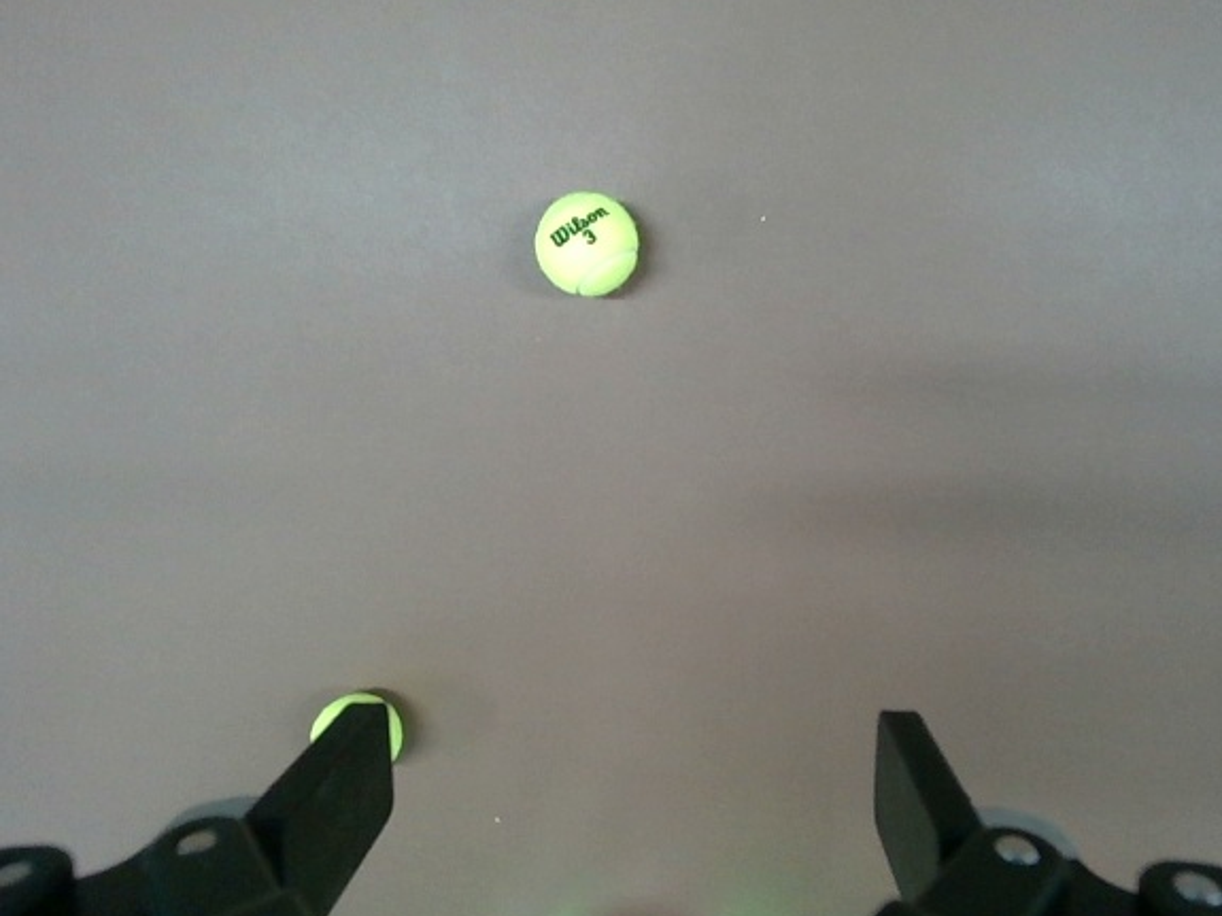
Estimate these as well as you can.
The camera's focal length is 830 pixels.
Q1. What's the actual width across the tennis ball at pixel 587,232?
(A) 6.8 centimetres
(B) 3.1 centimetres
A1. A

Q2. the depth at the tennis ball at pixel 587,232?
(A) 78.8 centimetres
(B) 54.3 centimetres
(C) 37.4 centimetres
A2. B

